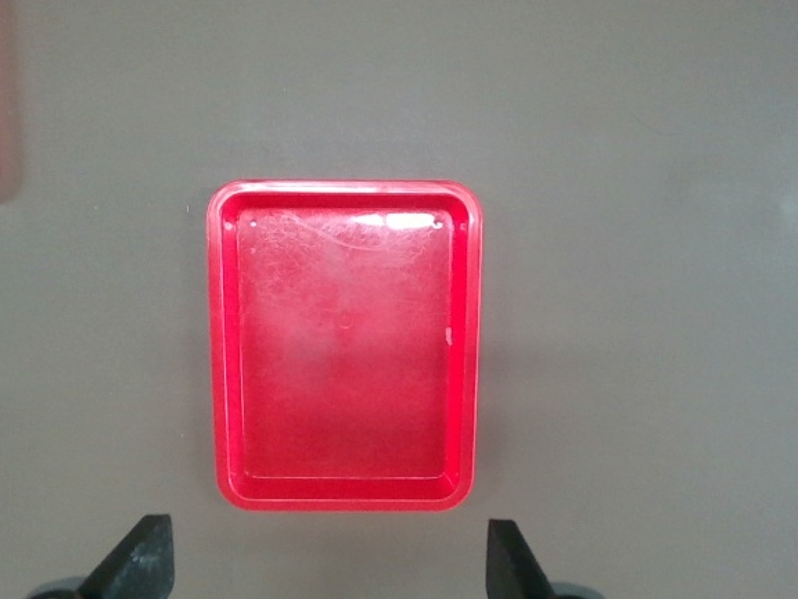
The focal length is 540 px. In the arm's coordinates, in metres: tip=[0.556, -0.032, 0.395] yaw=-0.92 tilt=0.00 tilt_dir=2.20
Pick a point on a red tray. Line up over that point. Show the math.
Red tray: pixel (340, 362)
Going straight down, the gripper lands at: (357, 348)
Offset right in the picture ≈ -0.018 m
Offset up in the picture ≈ -0.015 m
Picture right, in the arm's axes = (cos(yaw), sin(yaw)) = (cos(-0.92), sin(-0.92)) = (0.606, -0.796)
Picture up, in the arm's axes = (-sin(yaw), cos(yaw)) = (0.796, 0.606)
Move = offset right · picture right + offset up · picture up = -0.018 · (0.606, -0.796) + (-0.015) · (0.796, 0.606) = (-0.023, 0.005) m
New position = tip + move = (0.556, -0.032) + (-0.023, 0.005) = (0.533, -0.027) m
Distance to move = √((-0.023)² + 0.005²) = 0.024 m
Lined up already (within 0.02 m)? 0.024 ≥ 0.02, so no
